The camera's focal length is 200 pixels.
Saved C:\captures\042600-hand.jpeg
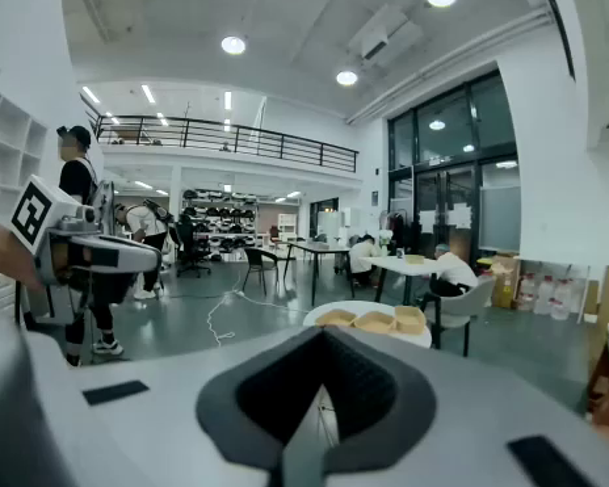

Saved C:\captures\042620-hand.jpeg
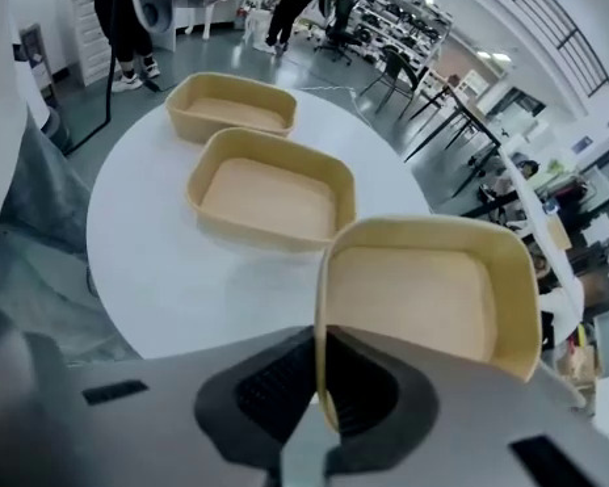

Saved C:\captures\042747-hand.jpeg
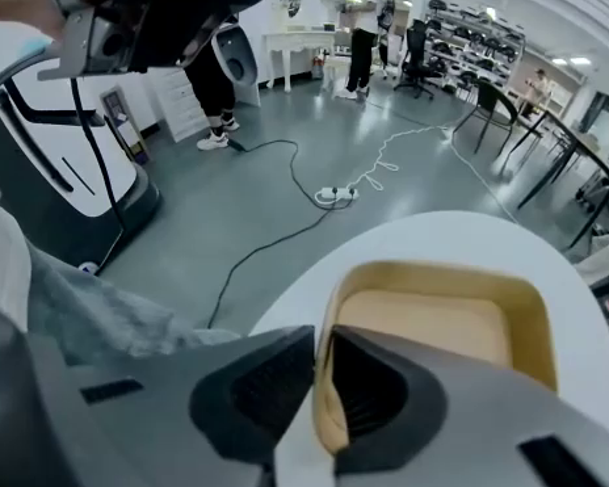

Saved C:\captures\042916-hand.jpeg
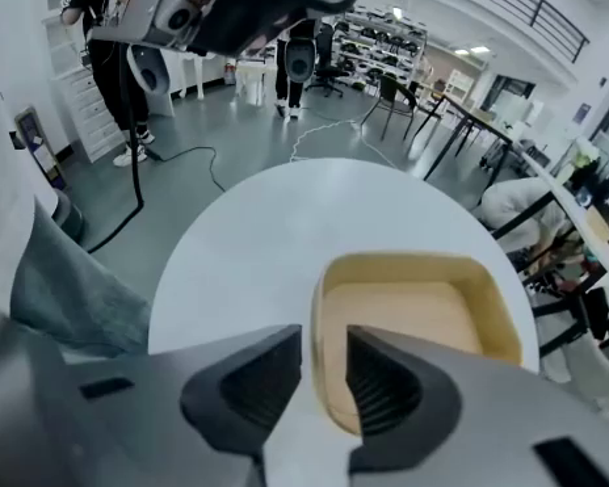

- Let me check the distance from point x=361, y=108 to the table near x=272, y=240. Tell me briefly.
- About 3.35 m apart.
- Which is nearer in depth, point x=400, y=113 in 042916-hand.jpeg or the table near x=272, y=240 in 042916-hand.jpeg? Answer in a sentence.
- The table near x=272, y=240 in 042916-hand.jpeg is nearer the lens.
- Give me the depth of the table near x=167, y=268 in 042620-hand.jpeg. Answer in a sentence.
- It's roughly 0.18 m from the lens.
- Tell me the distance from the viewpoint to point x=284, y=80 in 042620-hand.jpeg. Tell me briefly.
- Looks like 1.63 m.
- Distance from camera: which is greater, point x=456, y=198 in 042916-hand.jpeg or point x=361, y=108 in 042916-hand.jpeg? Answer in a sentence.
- Point x=361, y=108 in 042916-hand.jpeg sits farther back.
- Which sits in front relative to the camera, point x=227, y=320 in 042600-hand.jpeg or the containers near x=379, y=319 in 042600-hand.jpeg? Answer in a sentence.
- That would be the containers near x=379, y=319 in 042600-hand.jpeg.
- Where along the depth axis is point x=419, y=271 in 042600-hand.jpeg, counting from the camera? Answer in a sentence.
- It's about 1.32 m away.
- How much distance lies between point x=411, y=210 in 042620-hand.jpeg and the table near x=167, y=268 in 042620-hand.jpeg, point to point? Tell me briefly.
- roughly 0.35 m
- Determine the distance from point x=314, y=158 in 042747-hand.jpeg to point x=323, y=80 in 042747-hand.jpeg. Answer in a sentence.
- They're about 2.22 m apart.
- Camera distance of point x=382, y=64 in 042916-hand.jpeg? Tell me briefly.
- Roughly 2.95 m from the viewpoint.
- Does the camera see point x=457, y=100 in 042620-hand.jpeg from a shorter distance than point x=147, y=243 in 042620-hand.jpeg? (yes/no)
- No
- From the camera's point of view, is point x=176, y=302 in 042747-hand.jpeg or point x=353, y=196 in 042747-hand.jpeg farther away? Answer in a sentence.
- Point x=353, y=196 in 042747-hand.jpeg is more distant.
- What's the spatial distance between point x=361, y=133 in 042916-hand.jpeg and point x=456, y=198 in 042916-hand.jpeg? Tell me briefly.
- Just about 1.27 m.
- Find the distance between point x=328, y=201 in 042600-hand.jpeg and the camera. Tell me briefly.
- Roughly 7.81 m from the viewpoint.
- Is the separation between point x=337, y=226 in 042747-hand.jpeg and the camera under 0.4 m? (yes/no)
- No
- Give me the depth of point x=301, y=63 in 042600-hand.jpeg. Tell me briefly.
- Roughly 4.37 m.
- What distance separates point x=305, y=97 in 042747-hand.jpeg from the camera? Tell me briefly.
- About 2.06 m.
